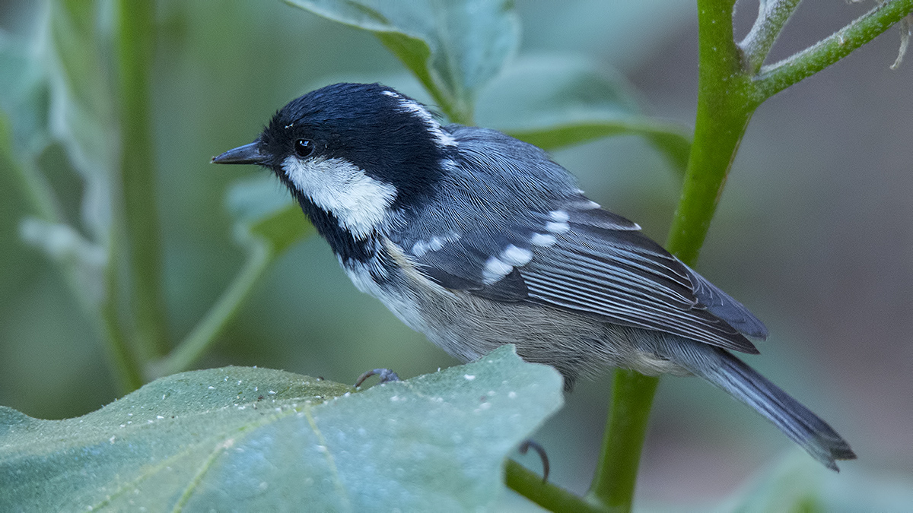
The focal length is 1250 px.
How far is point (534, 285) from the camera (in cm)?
18.8
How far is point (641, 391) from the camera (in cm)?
16.5
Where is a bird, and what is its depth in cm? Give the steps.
Position in the image: (508, 252)
Edge pixels: (266, 128), (850, 453)
Size in pixels = √((850 - 266)² + (453 - 128)²) = 668 px
Actual size ≈ 10.2 cm
Depth = focal length · actual size / size in pixels = 1250 · 10.2 / 668 = 19.1 cm
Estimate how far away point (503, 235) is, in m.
0.190
